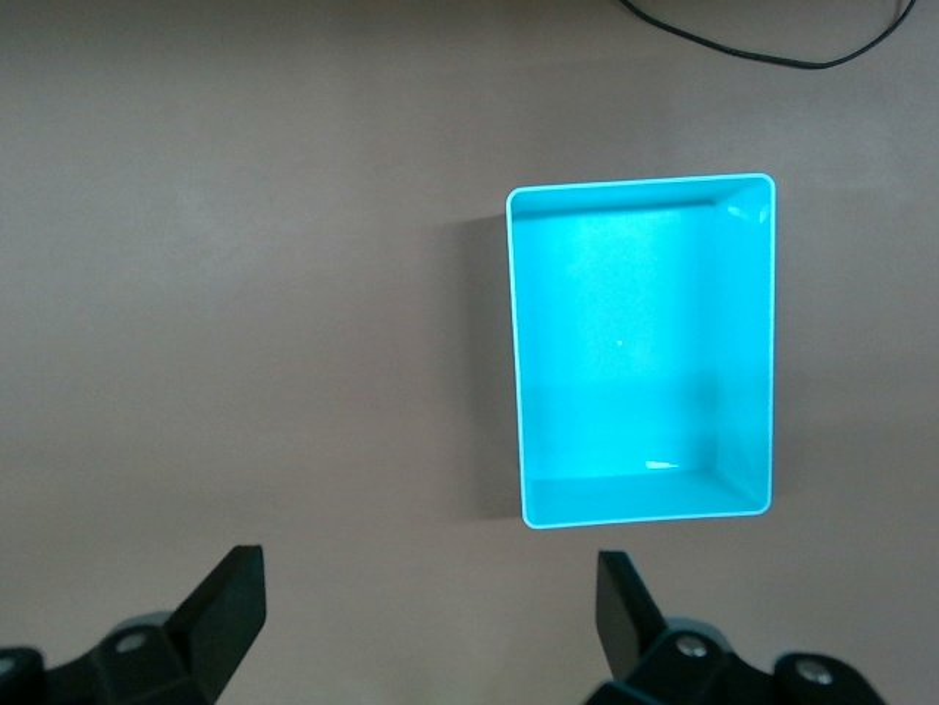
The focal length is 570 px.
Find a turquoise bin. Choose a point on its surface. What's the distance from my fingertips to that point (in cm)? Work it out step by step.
Where the fingertips would meet: pixel (435, 561), depth ≈ 16.4 cm
Turquoise bin: pixel (643, 278), depth ≈ 60.9 cm
Ahead = object depth - fingertip depth = 60.9 - 16.4 = 44.5 cm
Right of the fingertips ≈ 19.4 cm
Down from the fingertips ≈ -14.2 cm
Distance = sqrt(ahead^2 + right^2 + down^2) = sqrt(44.5^2 + 19.4^2 + (-14.2)^2) = 50.6 cm
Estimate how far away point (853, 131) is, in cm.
59.0
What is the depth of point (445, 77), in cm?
58.4
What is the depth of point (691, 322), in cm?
61.5
